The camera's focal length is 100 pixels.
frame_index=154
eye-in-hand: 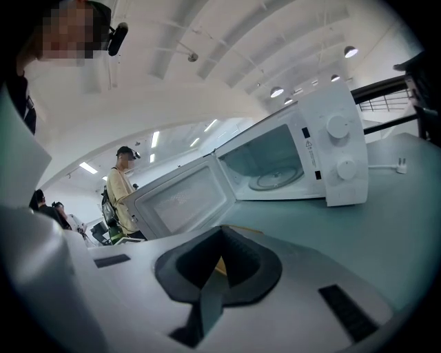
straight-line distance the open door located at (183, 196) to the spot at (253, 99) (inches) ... 265.2
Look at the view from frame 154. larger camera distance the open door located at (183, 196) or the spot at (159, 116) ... spot at (159, 116)
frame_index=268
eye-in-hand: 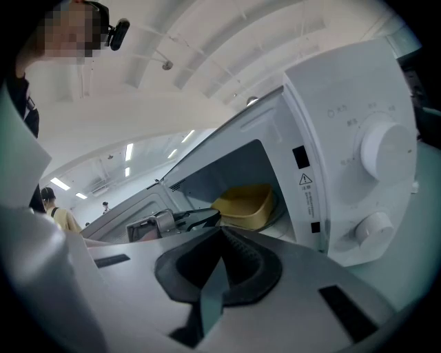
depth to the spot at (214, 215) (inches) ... 8.7
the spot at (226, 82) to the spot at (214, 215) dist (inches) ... 201.2
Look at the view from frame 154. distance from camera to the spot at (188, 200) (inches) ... 13.7
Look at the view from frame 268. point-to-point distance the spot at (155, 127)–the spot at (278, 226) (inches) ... 112.9
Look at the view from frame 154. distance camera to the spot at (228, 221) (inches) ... 14.2
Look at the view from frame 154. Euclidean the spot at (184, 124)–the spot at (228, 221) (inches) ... 110.5
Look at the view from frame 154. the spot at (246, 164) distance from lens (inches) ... 21.8
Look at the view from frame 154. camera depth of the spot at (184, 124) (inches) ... 98.5
